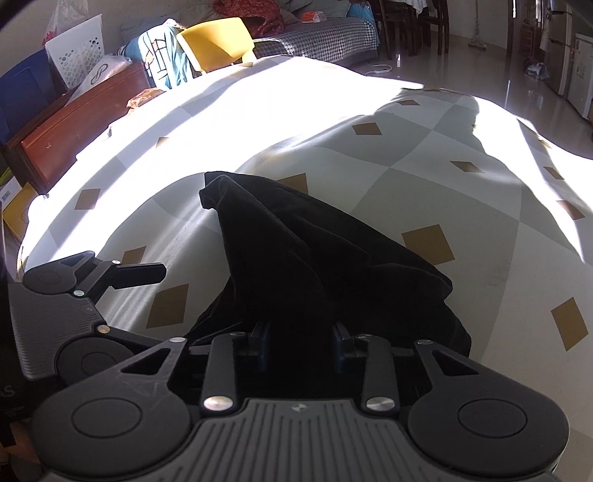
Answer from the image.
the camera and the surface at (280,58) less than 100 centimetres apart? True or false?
True.

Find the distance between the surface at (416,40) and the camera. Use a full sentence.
The range from the camera to the surface at (416,40) is 176.1 centimetres.

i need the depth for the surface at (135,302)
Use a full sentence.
From the viewpoint of this photo, the surface at (135,302) is 25.8 centimetres away.

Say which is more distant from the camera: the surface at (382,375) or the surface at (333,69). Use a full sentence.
Of the two, the surface at (382,375) and the surface at (333,69), the farther is the surface at (333,69).

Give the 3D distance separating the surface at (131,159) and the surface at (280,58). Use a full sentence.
Measured in 3D, the distance from the surface at (131,159) to the surface at (280,58) is 60.2 centimetres.

